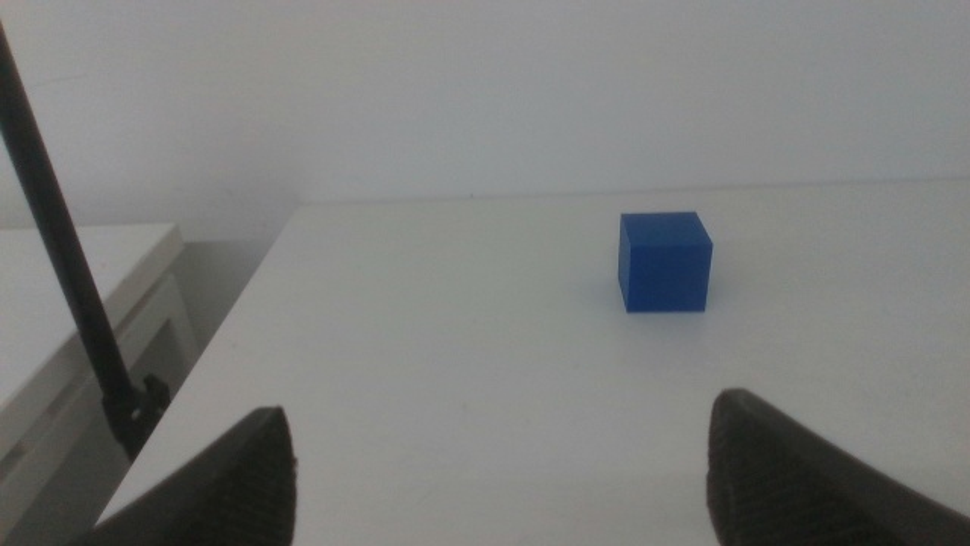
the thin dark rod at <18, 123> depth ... 0.386 meters
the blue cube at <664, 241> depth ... 0.441 meters
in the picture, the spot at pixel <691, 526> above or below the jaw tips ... below
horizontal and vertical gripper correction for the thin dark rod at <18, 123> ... left by 0.265 meters; up by 0.013 meters
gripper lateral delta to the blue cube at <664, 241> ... right by 0.112 meters
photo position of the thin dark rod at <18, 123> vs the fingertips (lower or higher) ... higher
